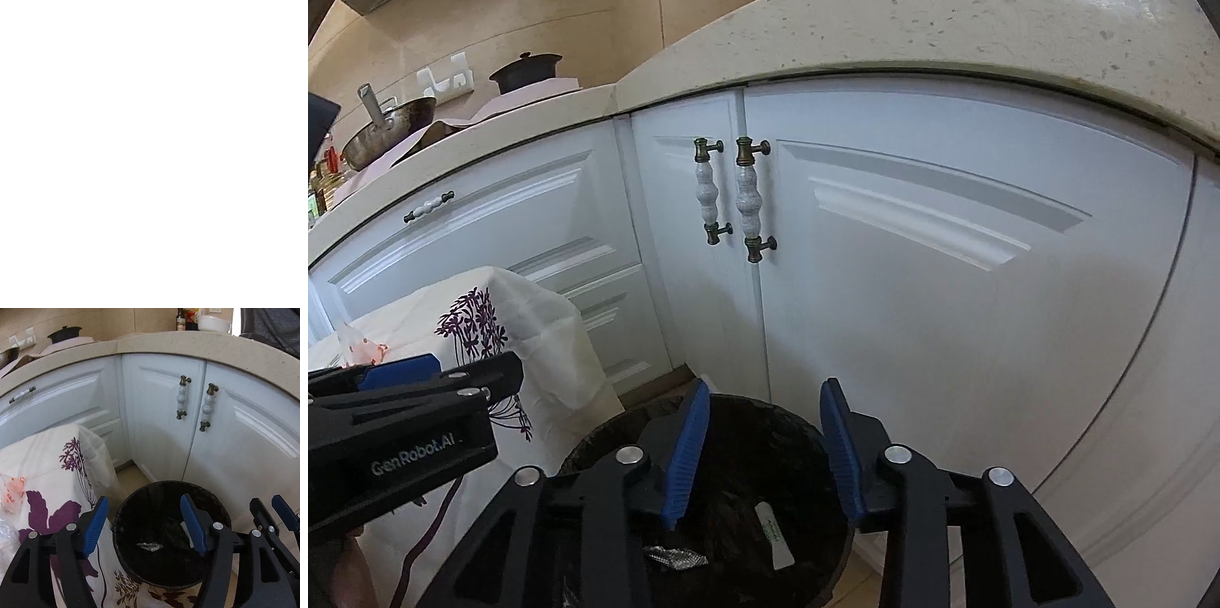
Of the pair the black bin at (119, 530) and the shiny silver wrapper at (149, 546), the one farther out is the shiny silver wrapper.
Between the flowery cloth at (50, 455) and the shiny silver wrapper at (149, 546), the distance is 35.0 cm.
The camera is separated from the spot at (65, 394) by 43.4 cm.
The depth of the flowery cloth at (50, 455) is 18.1 cm.
